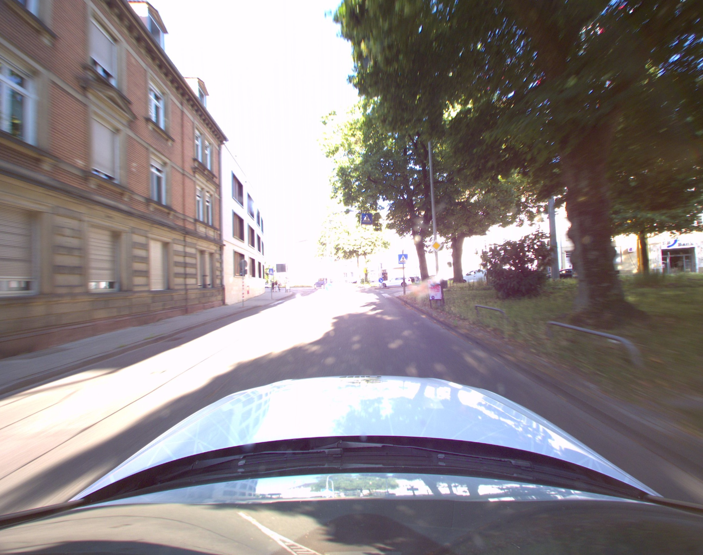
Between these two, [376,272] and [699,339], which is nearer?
[699,339]

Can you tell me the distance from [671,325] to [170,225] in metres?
16.4

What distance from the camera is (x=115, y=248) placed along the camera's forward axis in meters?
9.55

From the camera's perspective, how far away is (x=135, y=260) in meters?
10.0

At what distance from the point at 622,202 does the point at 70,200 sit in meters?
16.3

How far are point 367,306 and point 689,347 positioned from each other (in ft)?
36.6

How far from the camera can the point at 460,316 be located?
850cm

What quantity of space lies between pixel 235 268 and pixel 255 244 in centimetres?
732

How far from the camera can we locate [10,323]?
6.10m

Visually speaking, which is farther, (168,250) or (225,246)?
(225,246)

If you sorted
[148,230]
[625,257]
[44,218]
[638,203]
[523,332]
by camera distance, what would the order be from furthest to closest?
[625,257], [148,230], [638,203], [44,218], [523,332]

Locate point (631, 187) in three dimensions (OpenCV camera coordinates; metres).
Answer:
(6.96, -2.22, 6.66)

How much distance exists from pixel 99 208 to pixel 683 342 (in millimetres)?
14259

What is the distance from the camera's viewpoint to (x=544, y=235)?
10.1m

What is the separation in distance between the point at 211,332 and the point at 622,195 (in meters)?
12.6

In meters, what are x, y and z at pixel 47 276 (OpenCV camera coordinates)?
(-8.27, 0.00, 7.05)

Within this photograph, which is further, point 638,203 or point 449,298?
point 449,298

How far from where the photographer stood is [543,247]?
948 cm

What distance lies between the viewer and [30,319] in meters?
6.50

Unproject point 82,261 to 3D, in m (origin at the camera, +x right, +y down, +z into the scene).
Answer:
(-8.33, -0.43, 8.01)

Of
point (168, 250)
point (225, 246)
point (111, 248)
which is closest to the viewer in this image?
point (111, 248)

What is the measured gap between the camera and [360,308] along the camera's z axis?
43.2 feet

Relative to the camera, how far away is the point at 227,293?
18.5 m
